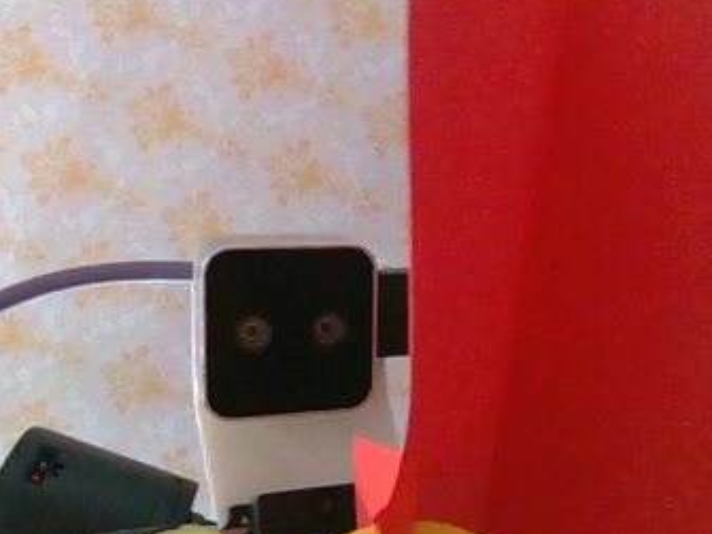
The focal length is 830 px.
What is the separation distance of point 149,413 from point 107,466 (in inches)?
17.26

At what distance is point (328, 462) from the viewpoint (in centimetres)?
21.3

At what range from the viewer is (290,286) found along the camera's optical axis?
0.20 metres

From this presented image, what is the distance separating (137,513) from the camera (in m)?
0.26

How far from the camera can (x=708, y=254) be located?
164mm

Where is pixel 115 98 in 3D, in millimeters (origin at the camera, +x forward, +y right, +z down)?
(673, -190, -134)

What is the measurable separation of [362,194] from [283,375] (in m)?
0.49

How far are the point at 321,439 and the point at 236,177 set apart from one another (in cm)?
49.2

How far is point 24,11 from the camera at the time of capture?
66.3cm

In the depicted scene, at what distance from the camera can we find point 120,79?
67.2cm

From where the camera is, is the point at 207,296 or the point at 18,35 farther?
the point at 18,35

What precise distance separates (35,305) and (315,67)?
294 mm

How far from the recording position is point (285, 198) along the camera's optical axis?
687 millimetres

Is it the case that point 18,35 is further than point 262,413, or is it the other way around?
point 18,35

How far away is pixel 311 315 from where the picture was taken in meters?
0.21

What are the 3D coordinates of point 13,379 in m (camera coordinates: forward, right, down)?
(0.681, -0.271, 0.089)

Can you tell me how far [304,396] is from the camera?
210 millimetres

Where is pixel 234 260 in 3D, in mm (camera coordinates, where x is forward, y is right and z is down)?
(201, -29, -2)

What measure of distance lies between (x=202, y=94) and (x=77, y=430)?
11.40 inches

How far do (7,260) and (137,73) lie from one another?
0.18 metres
